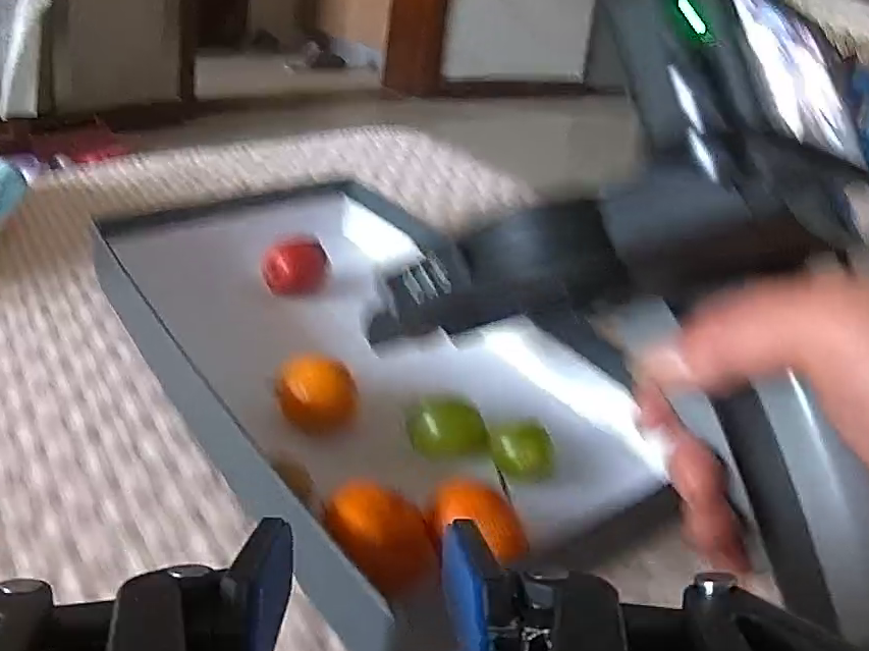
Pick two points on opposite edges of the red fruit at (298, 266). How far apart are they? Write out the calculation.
Physical size ~ 3.7 cm
Opposite edges: (262, 266), (328, 266)
Size in pixels = 328 - 262 = 66 px
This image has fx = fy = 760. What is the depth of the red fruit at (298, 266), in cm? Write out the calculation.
Distance from the camera = focal length * physical size / size in pixels = 760 * 3.7 / 66 = 42.6 cm
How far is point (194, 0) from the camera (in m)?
2.09
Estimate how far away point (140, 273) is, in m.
0.41
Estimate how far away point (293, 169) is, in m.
0.61
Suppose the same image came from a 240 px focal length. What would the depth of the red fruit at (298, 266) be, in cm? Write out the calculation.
Distance from the camera = focal length * physical size / size in pixels = 240 * 3.7 / 66 = 13.5 cm
